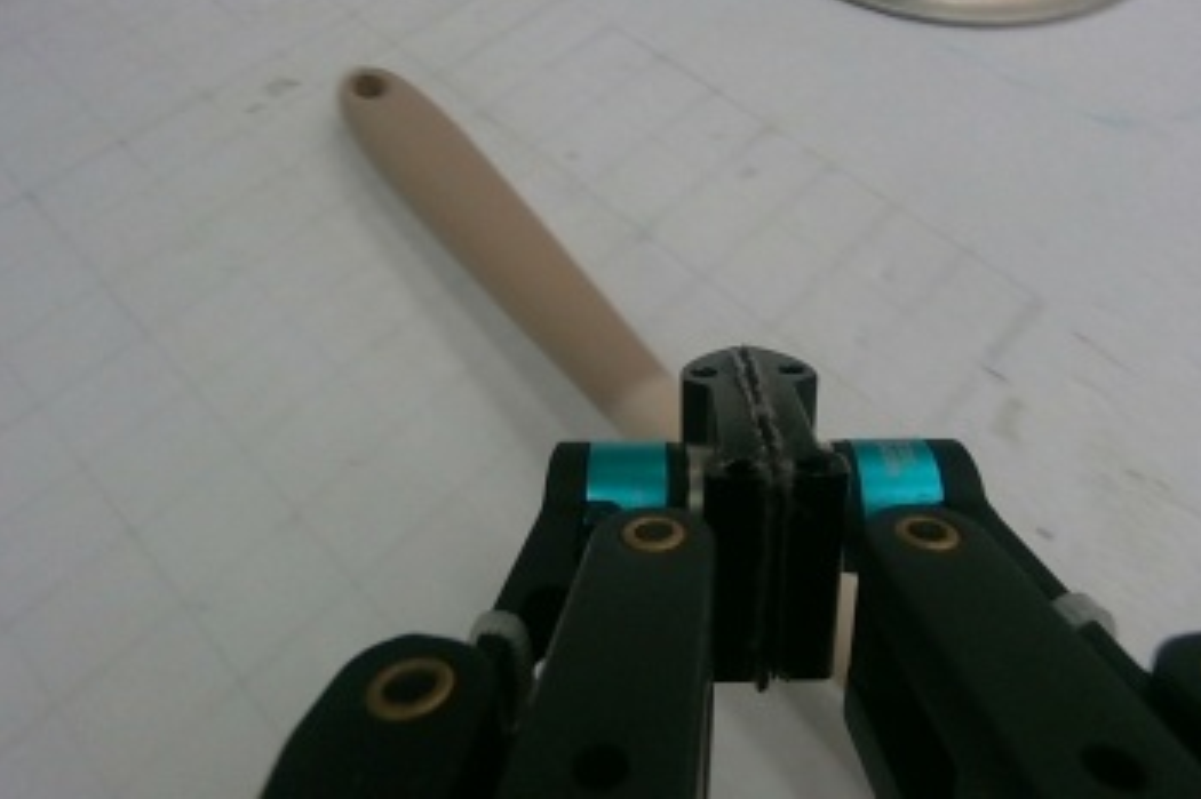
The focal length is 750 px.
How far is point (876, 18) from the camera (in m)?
0.213
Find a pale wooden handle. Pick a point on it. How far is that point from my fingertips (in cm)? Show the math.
Where the fingertips would meet: pixel (724, 430), depth ~ 11.2 cm
Pale wooden handle: pixel (430, 162), depth ~ 17.6 cm
Ahead = object depth - fingertip depth = 17.6 - 11.2 = 6.4 cm
Right of the fingertips ~ -6.4 cm
Down from the fingertips ~ -5.9 cm
Total distance = sqrt(ahead**2 + right**2 + down**2) = sqrt(6.4**2 + (-6.4)**2 + (-5.9)**2) = 10.8 cm
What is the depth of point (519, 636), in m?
0.067
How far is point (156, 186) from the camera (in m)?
0.181
